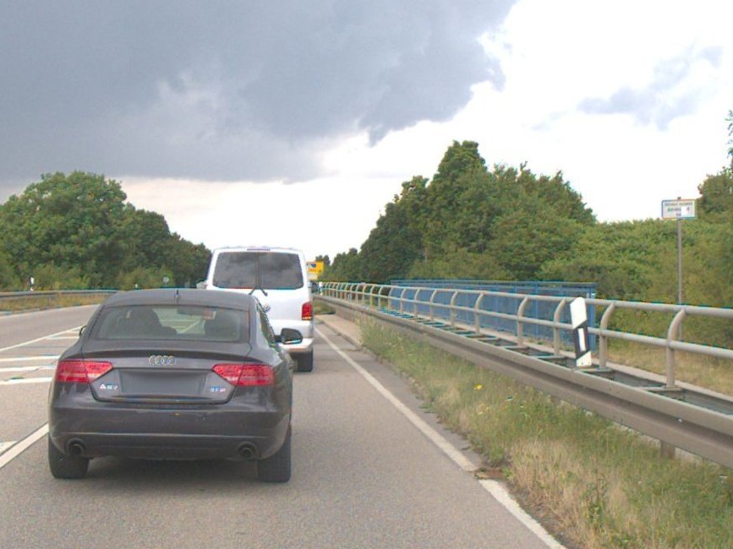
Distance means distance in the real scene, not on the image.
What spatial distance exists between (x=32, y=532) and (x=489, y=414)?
5197mm

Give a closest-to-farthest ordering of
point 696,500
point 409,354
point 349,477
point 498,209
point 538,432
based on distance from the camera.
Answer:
point 696,500 < point 349,477 < point 538,432 < point 409,354 < point 498,209

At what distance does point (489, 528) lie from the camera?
8547mm

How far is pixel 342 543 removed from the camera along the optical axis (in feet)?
26.2

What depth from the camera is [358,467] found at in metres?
11.2

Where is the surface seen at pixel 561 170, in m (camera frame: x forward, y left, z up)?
(77.63, -10.96, 5.62)

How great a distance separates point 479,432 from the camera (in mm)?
12510

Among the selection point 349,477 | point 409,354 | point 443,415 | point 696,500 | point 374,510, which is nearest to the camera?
point 696,500

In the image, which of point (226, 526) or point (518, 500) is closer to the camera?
point (226, 526)

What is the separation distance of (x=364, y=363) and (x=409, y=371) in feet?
15.7

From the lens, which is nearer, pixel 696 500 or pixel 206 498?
pixel 696 500

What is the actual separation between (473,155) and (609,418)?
5323 centimetres

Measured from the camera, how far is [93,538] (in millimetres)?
7968

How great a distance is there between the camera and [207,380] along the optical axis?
30.8 feet

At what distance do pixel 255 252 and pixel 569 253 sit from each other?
123 feet

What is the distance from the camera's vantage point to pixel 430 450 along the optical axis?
12338mm

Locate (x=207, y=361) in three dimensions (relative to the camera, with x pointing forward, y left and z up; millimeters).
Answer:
(9392, 1098, -572)

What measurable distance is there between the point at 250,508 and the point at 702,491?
2.88m

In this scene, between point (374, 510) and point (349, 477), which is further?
point (349, 477)

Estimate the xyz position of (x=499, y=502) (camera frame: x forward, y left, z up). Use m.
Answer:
(9.58, -0.92, -1.51)

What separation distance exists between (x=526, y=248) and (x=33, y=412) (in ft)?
142

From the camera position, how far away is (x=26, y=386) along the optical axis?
1832cm

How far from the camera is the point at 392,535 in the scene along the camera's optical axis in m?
8.18
